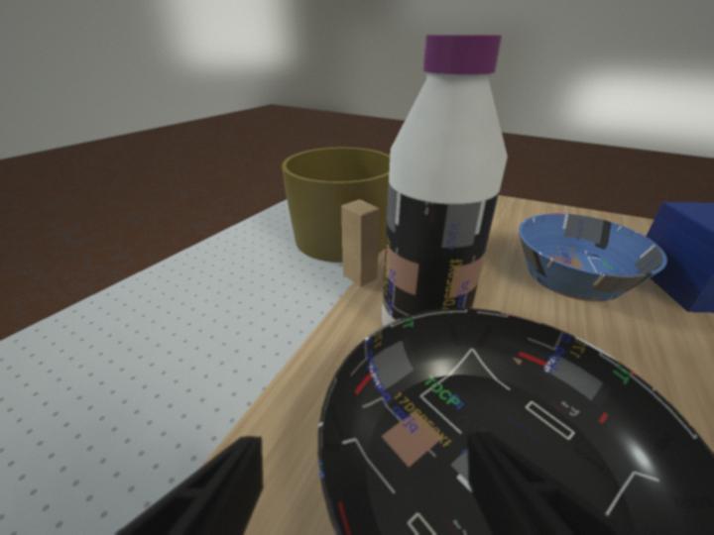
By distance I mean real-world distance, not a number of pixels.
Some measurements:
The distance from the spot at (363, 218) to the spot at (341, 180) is 11.8 cm.
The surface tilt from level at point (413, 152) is 65°.
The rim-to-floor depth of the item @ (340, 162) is 6.5 cm.
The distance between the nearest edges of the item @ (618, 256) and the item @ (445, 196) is 5.8 cm.
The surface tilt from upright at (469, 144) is 25°.
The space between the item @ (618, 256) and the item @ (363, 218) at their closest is 10.3 cm.
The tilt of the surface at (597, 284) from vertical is 24°.
